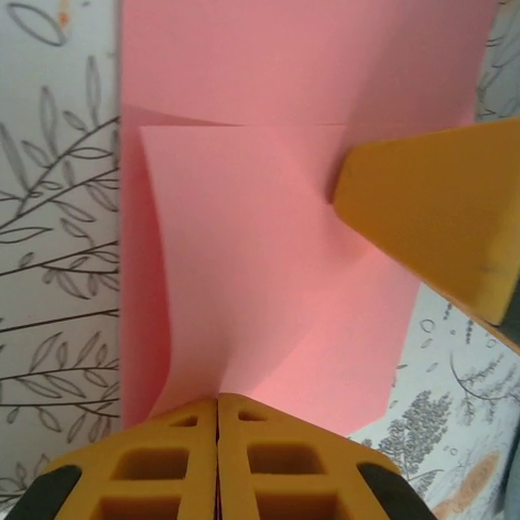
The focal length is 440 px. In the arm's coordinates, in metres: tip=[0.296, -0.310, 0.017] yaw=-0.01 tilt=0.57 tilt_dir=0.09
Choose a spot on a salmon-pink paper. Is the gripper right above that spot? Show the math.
Salmon-pink paper: at (247, 235)
Going straight down, the gripper lands at: (201, 398)
Gap right in the image ≈ 0.012 m
Gap up in the image ≈ 0.037 m
Image right, in the arm's axes = (cos(yaw), sin(yaw)) = (cos(-0.01), sin(-0.01)) = (1.000, -0.010)
Image up, in the arm's axes = (-sin(yaw), cos(yaw)) = (0.010, 1.000)
Move = gap right * image right + gap up * image up = 0.012 * (1.000, -0.010) + 0.037 * (0.010, 1.000) = (0.012, 0.037) m
Target = tip + move = (0.296, -0.310) + (0.012, 0.037) = (0.308, -0.273) m
Length of the move = sqrt(0.012^2 + 0.037^2) = 0.039 m
Lined up (within 0.02 m)? 0.039 >= 0.02, so no
